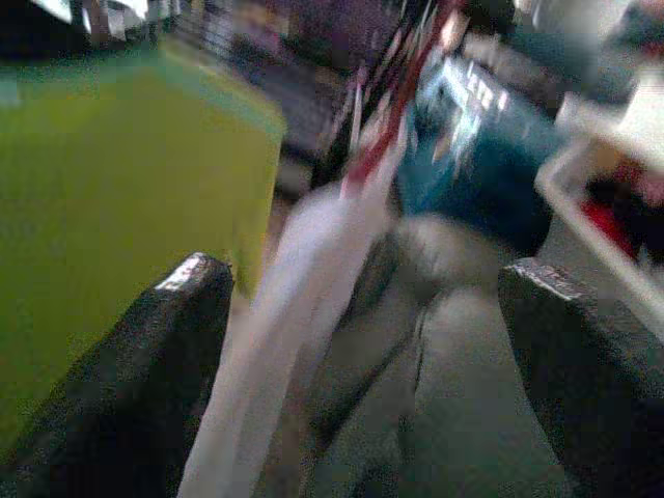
If I'm looking through this camera, how far away is point (167, 302) in centimetres?
=> ~7.4 cm
What depth does the camera see point (557, 336) at in centimetres?
=> ~7.9 cm
what is distance of point (554, 439) to the camera
[centimetres]
=> ~8.2 cm
How far off is point (186, 398) from point (412, 362) in centimetres?
=> ~48.3 cm
